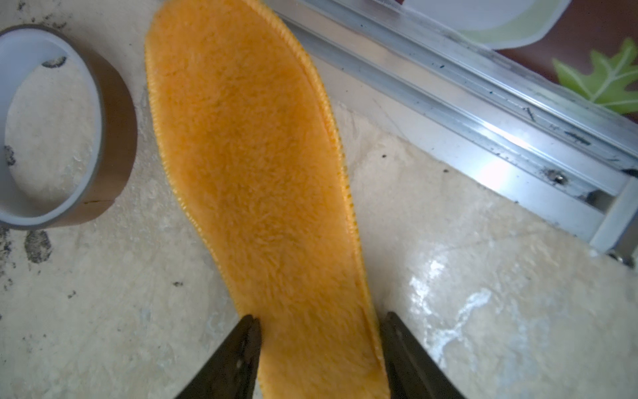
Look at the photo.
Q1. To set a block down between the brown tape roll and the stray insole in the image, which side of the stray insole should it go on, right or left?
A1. Left

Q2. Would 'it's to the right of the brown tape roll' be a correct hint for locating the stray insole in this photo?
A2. Yes

